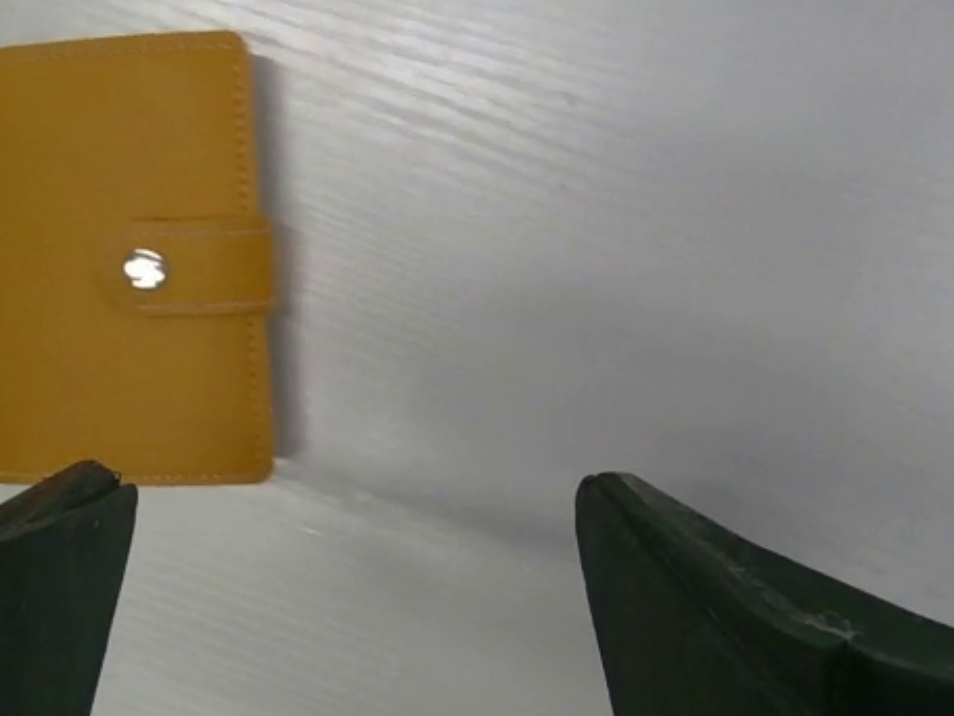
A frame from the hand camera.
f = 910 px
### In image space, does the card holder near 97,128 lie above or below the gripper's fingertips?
In the photo, the card holder near 97,128 is above the gripper's fingertips.

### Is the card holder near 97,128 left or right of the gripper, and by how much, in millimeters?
It comes to 59 mm left.

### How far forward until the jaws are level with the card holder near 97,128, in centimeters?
9.4 cm more.

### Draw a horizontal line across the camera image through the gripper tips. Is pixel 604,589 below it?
Yes.

